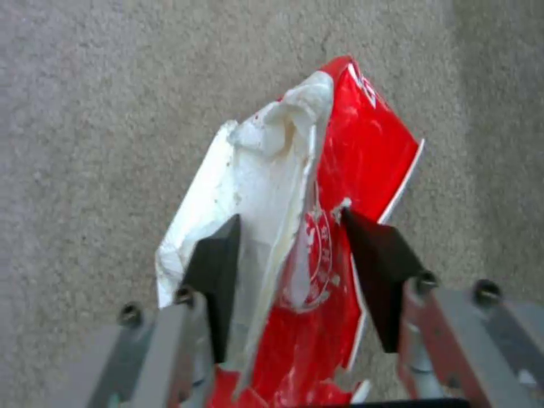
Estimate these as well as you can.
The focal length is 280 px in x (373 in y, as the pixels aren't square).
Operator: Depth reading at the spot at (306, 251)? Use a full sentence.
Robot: The spot at (306, 251) lies at roughly 5 inches from the camera.
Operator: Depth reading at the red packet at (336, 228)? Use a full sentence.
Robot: The red packet at (336, 228) lies at roughly 5 inches from the camera.
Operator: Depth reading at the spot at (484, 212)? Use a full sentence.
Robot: The spot at (484, 212) lies at roughly 6 inches from the camera.
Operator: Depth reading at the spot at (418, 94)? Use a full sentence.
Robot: The spot at (418, 94) lies at roughly 7 inches from the camera.
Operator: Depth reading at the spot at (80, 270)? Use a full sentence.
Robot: The spot at (80, 270) lies at roughly 5 inches from the camera.
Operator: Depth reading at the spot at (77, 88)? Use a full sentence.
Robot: The spot at (77, 88) lies at roughly 5 inches from the camera.
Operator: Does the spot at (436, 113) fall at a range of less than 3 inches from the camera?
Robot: No
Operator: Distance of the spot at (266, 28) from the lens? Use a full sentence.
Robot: The distance between the lens and the spot at (266, 28) is 6 inches.
